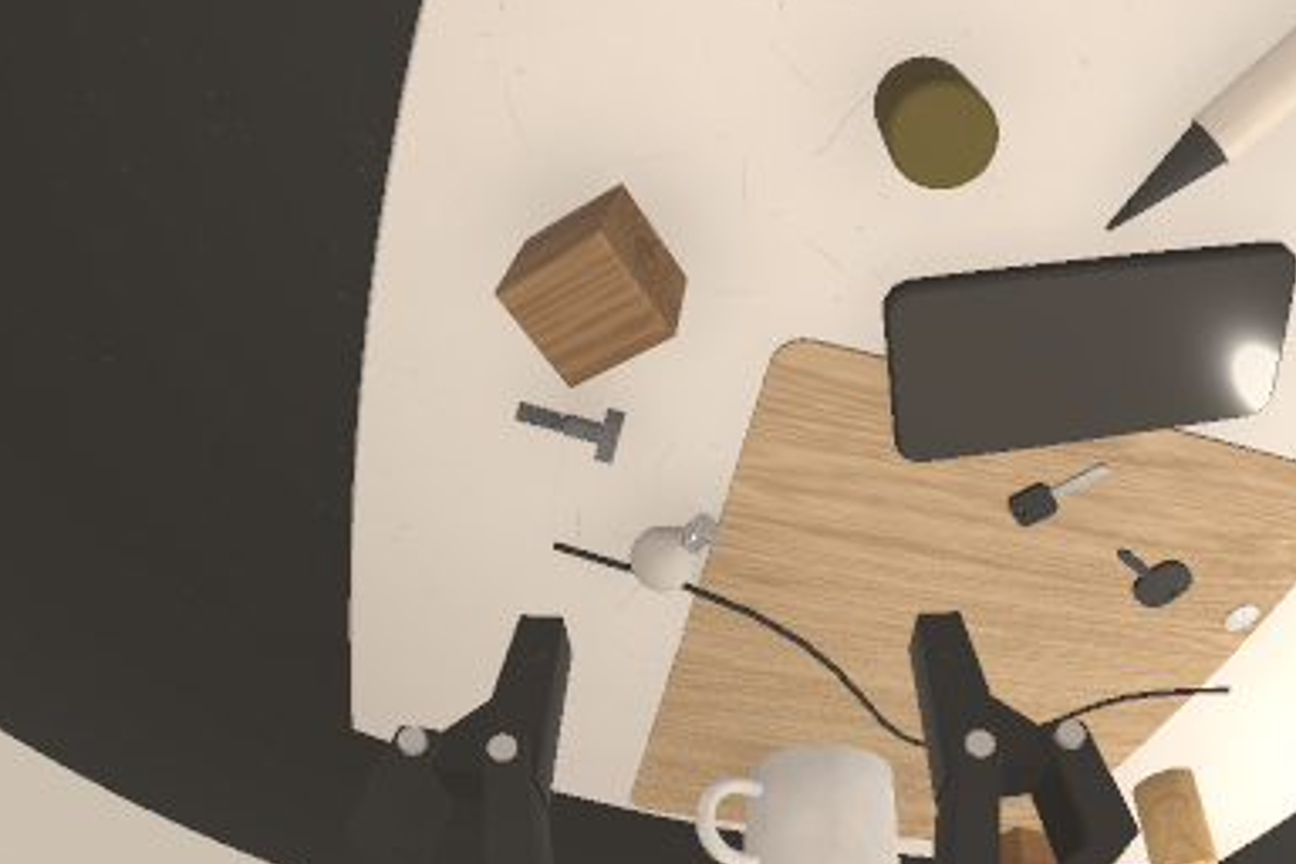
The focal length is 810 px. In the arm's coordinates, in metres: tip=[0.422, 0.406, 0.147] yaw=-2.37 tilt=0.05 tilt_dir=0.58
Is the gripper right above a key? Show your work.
Key: at (1044, 497)
Going straight down, the gripper lands at: (757, 263)
Gap right in the image ≈ 0.114 m
Gap up in the image ≈ -0.095 m
Image right, in the arm's axes = (cos(yaw), sin(yaw)) = (cos(-2.37), sin(-2.37)) = (-0.717, -0.697)
Image up, in the arm's axes = (-sin(yaw), cos(yaw)) = (0.697, -0.717)
Move = gap right · image right + gap up · image up = 0.114 · (-0.717, -0.697) + (-0.095) · (0.697, -0.717) = (-0.148, -0.011) m
New position = tip + move = (0.422, 0.406) + (-0.148, -0.011) = (0.274, 0.395) m
Length of the move = √((-0.148)² + (-0.011)²) = 0.148 m
Lined up (within 0.02 m)? 0.148 ≥ 0.02, so no
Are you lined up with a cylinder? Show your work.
Cylinder: at (936, 123)
Going straight down, the gripper lands at: (757, 263)
Gap right in the image ≈ 0.047 m
Gap up in the image ≈ 0.058 m
Image right, in the arm's axes = (cos(yaw), sin(yaw)) = (cos(-2.37), sin(-2.37)) = (-0.717, -0.697)
Image up, in the arm's axes = (-sin(yaw), cos(yaw)) = (0.697, -0.717)
Move = gap right · image right + gap up · image up = 0.047 · (-0.717, -0.697) + 0.058 · (0.697, -0.717) = (0.007, -0.074) m
New position = tip + move = (0.422, 0.406) + (0.007, -0.074) = (0.429, 0.332) m
Length of the move = √(0.007² + (-0.074)²) = 0.074 m
Lined up (within 0.02 m)? 0.074 ≥ 0.02, so no
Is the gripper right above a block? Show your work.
Block: at (595, 288)
Going straight down, the gripper lands at: (757, 263)
Gap right in the image ≈ -0.044 m
Gap up in the image ≈ 0.011 m (as if seen from straight overhead; perspective puts the point's pixel below the landing spot)
Image right, in the arm's axes = (cos(yaw), sin(yaw)) = (cos(-2.37), sin(-2.37)) = (-0.717, -0.697)
Image up, in the arm's axes = (-sin(yaw), cos(yaw)) = (0.697, -0.717)
Move = gap right · image right + gap up · image up = -0.044 · (-0.717, -0.697) + 0.011 · (0.697, -0.717) = (0.039, 0.023) m
New position = tip + move = (0.422, 0.406) + (0.039, 0.023) = (0.461, 0.429) m
Length of the move = √(0.039² + 0.023²) = 0.045 m
Lined up (within 0.02 m)? 0.045 ≥ 0.02, so no
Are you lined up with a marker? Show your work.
Marker: at (1253, 102)
Going straight down, the gripper lands at: (757, 263)
Gap right in the image ≈ 0.148 m
Gap up in the image ≈ 0.070 m
Image right, in the arm's axes = (cos(yaw), sin(yaw)) = (cos(-2.37), sin(-2.37)) = (-0.717, -0.697)
Image up, in the arm's axes = (-sin(yaw), cos(yaw)) = (0.697, -0.717)
Move = gap right · image right + gap up · image up = 0.148 · (-0.717, -0.697) + 0.070 · (0.697, -0.717) = (-0.057, -0.153) m
New position = tip + move = (0.422, 0.406) + (-0.057, -0.153) = (0.365, 0.253) m
Length of the move = √((-0.057)² + (-0.153)²) = 0.163 m
Lined up (within 0.02 m)? 0.163 ≥ 0.02, so no
